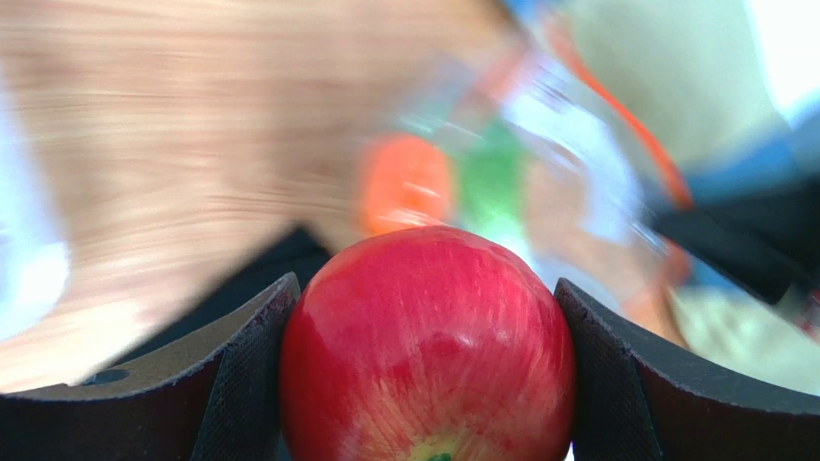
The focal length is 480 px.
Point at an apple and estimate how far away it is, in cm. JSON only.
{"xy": [427, 371], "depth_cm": 9.3}
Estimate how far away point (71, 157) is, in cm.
31.8
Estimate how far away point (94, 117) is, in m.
0.323
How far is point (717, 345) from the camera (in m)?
0.532
